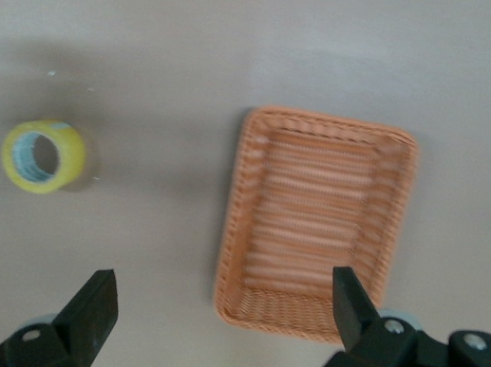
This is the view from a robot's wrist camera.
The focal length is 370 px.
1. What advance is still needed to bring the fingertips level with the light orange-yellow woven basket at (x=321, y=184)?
Approximately 16.1 in
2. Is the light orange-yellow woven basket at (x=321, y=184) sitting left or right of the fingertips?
Right
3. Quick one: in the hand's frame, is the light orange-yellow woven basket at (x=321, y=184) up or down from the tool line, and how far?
Down: 2.2 in
